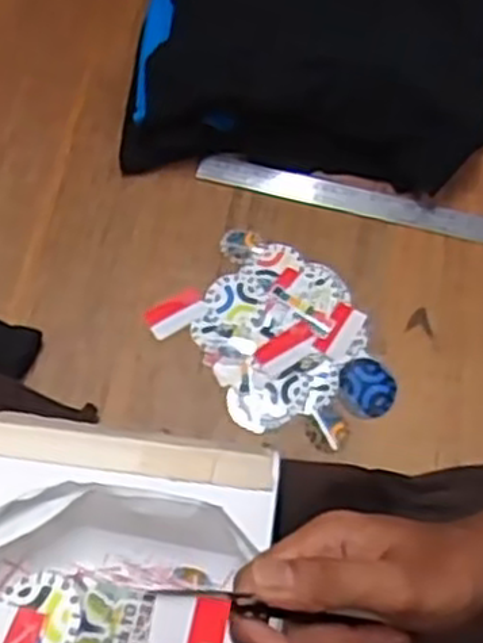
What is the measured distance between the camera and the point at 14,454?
23.74 inches

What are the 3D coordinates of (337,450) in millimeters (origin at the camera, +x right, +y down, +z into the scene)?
(84, 111, 780)

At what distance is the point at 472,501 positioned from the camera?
0.747 m

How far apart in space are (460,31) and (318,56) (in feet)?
0.604

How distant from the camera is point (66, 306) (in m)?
0.839

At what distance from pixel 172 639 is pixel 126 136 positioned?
600 millimetres

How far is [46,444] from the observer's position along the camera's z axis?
0.606 m

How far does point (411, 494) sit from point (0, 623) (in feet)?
1.122

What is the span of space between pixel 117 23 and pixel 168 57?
0.135 m

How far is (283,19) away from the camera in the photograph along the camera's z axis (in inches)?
34.21

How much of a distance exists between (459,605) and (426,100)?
0.615 metres

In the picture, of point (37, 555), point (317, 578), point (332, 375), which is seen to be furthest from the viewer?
point (332, 375)

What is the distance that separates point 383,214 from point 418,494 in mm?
283

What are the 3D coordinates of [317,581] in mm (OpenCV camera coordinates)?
(33, 109, 386)

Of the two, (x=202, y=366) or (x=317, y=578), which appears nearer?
(x=317, y=578)

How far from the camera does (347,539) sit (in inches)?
16.29

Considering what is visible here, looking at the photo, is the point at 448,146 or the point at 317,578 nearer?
the point at 317,578

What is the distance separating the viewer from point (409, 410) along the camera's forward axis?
0.796m

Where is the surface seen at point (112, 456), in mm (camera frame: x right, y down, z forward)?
(-84, 89, 605)

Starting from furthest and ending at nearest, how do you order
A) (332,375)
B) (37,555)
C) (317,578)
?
(332,375) → (37,555) → (317,578)

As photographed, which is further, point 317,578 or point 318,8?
point 318,8

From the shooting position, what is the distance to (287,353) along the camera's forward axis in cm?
81.3

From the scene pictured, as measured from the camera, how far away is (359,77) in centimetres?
86.9
